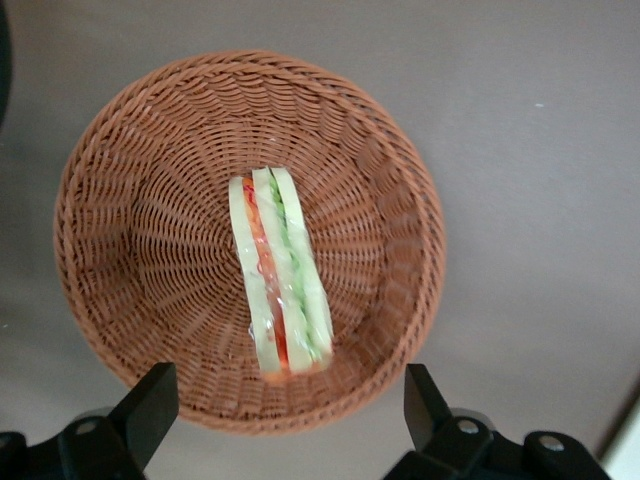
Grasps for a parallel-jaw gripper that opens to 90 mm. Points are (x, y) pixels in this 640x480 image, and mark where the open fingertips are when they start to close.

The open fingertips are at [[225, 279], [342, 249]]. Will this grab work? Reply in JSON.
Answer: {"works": true}

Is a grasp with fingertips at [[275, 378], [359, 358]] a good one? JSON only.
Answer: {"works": false, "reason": "slips"}

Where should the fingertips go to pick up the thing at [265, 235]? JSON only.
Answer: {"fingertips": [[235, 291], [343, 271]]}

